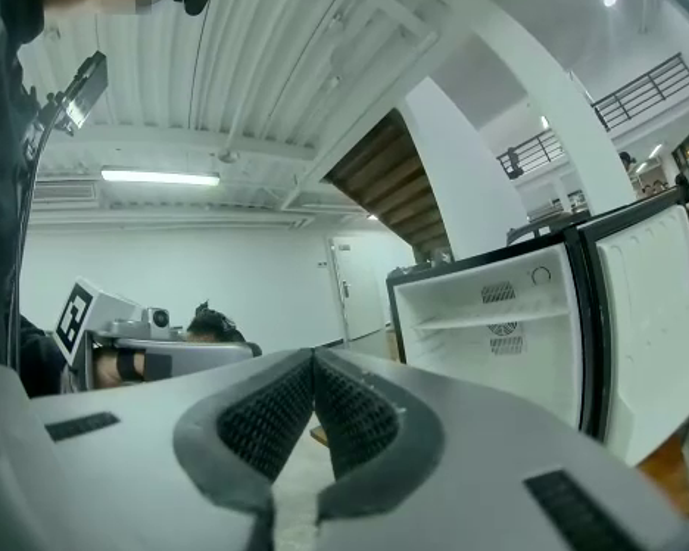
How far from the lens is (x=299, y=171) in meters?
2.704

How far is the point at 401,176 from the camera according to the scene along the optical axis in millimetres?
2564

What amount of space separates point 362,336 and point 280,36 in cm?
450.3

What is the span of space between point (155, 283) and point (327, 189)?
287.6cm

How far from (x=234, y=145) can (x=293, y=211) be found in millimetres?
1639

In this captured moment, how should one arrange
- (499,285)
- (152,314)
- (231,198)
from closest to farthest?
(152,314)
(499,285)
(231,198)

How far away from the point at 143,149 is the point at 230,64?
133.0 cm

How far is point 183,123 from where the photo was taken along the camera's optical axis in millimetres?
1419

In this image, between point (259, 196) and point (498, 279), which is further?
point (259, 196)

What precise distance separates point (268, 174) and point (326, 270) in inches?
82.52

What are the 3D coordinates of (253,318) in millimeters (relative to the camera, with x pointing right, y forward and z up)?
(-1383, 3275, -703)

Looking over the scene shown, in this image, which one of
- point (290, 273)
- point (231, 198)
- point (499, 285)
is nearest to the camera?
point (499, 285)

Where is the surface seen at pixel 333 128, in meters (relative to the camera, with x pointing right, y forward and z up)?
(-0.080, 1.946, 1.470)

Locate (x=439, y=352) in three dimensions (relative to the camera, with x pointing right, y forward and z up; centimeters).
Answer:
(28.7, 65.3, -23.5)

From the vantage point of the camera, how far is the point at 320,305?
156.71 inches

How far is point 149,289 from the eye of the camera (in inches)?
96.41

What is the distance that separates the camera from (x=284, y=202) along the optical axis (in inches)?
120.03

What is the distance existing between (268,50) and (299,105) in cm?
63.3

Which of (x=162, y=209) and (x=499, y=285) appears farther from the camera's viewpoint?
(x=162, y=209)

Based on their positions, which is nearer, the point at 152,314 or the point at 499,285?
the point at 152,314

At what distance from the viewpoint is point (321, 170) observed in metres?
2.455

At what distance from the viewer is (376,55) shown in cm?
129.3

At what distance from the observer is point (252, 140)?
6.184 ft
